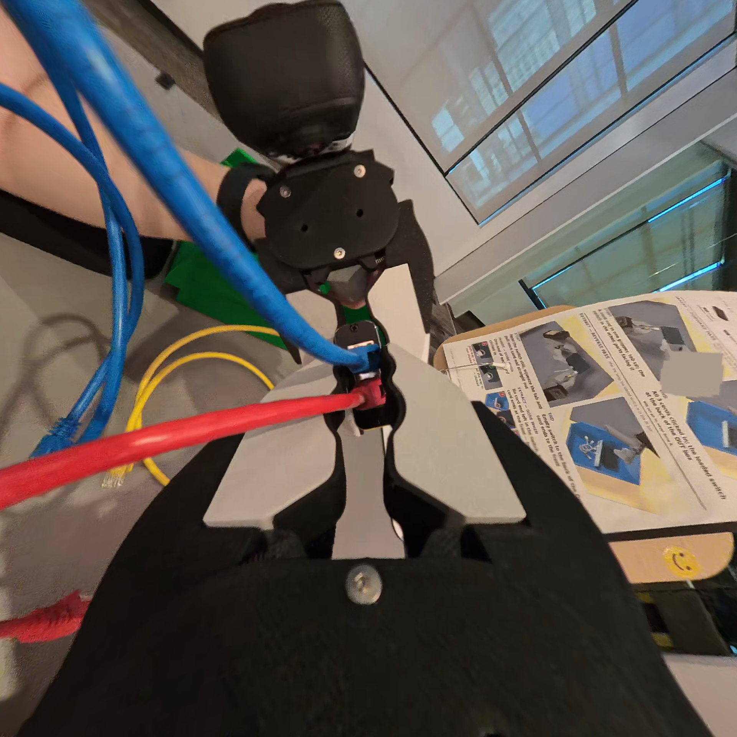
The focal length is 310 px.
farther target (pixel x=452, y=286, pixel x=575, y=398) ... pixel x=452, y=286
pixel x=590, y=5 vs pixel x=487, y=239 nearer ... pixel x=590, y=5
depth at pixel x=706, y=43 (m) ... 2.3
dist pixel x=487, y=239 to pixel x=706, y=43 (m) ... 1.9
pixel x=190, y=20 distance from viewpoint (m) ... 1.9
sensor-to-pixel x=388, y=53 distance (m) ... 2.2
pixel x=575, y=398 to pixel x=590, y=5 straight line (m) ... 3.2
